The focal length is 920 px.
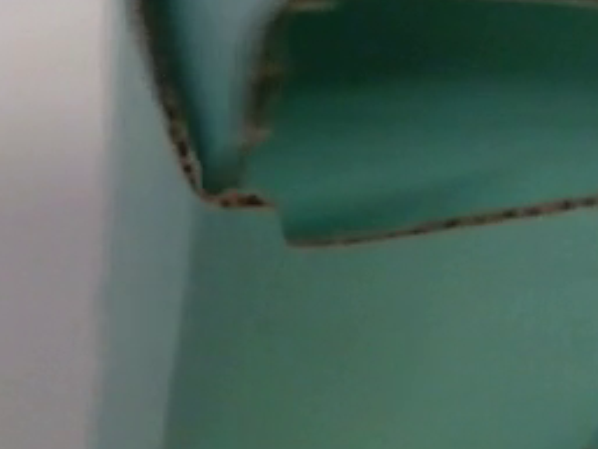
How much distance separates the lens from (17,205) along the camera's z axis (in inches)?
7.16

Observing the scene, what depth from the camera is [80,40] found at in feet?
0.71

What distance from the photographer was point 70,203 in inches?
7.31

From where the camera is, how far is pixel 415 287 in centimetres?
7.3

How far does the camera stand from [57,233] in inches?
7.09

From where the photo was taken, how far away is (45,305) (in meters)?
0.17

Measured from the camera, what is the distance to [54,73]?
208 mm
